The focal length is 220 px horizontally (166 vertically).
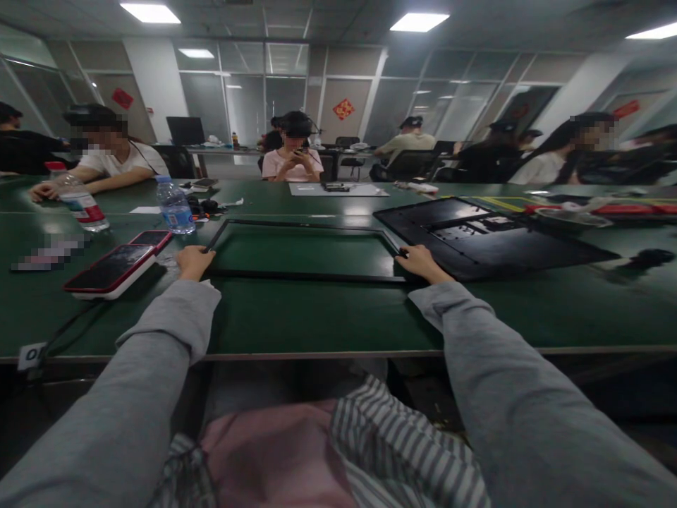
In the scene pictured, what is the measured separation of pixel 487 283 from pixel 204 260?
1.889 feet

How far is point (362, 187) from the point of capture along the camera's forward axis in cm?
124.0

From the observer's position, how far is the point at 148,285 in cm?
34.6

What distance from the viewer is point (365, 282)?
0.47m

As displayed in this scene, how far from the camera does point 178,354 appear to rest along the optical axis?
0.22 m

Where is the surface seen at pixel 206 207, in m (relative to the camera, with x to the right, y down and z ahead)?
(-0.479, -0.227, 0.711)

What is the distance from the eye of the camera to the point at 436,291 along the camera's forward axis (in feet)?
1.39

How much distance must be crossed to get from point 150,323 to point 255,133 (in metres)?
8.30

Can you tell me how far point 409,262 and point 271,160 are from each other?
145.3 cm

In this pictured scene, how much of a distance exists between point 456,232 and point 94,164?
1.80 m

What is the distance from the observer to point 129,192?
893 millimetres

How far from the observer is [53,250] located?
33.5cm

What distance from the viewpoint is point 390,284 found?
47.4 cm

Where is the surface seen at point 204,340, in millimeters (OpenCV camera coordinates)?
(-180, 156, 264)

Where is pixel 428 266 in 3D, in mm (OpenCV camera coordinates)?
(171, 34, 497)

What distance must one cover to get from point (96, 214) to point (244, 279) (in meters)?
0.56

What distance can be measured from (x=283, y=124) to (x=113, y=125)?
37.48 inches

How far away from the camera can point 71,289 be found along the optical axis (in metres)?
0.27
